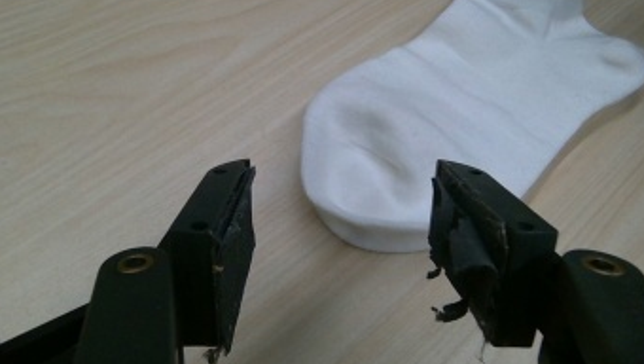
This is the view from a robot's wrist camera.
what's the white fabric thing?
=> a sock
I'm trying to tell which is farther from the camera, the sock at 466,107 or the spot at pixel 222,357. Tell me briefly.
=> Looks like the sock at 466,107.
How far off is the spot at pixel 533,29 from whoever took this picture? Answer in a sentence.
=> It's roughly 20 centimetres from the lens.
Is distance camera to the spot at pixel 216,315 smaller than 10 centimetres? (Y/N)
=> Y.
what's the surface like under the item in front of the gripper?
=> The item is lying on a light, wood-grain surface.
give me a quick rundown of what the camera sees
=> A white sock is lying on a pale wood-grain surface. Two black gripper fingers come in from the bottom left and right, and their inner faces look worn, with bits of material peeling off the right one.
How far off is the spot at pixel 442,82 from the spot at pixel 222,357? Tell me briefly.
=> Around 14 centimetres.
